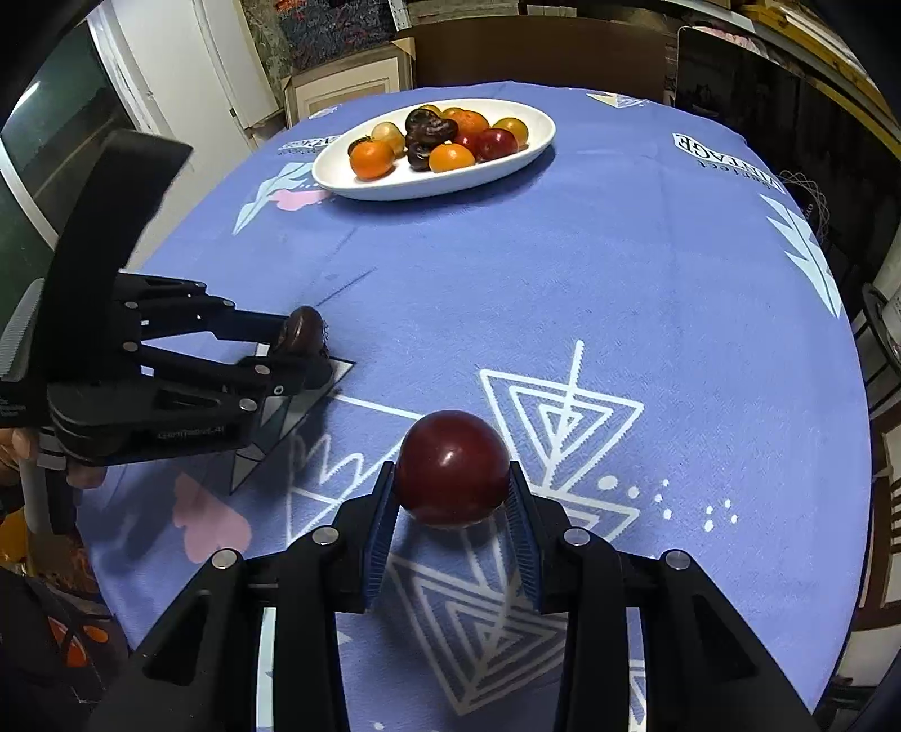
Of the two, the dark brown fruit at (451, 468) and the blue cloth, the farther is the blue cloth.
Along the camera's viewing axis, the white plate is 12 in out.
